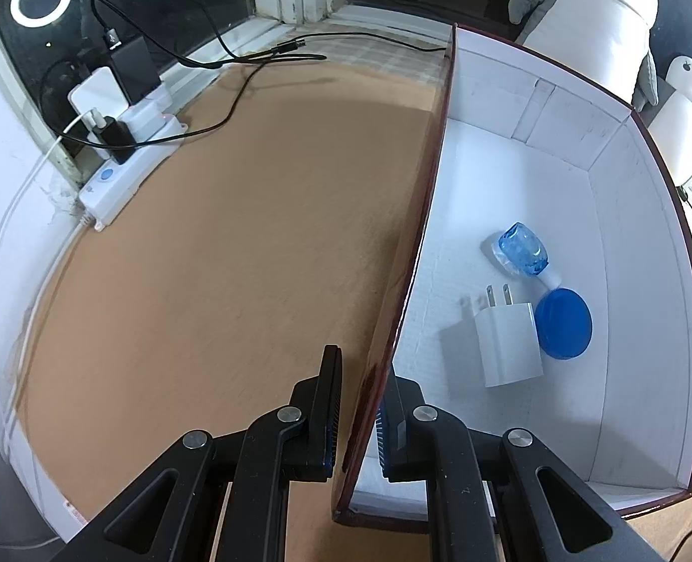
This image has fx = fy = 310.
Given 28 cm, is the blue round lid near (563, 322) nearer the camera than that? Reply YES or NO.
YES
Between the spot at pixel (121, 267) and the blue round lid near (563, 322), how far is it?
33.0 cm
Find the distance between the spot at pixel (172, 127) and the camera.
23.3 cm
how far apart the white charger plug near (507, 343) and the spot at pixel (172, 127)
32.4 cm
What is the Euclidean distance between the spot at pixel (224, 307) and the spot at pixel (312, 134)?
16.5 cm
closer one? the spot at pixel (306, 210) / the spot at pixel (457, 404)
the spot at pixel (457, 404)
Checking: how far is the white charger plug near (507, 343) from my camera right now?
15.5 cm
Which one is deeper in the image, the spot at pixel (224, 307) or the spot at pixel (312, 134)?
the spot at pixel (312, 134)
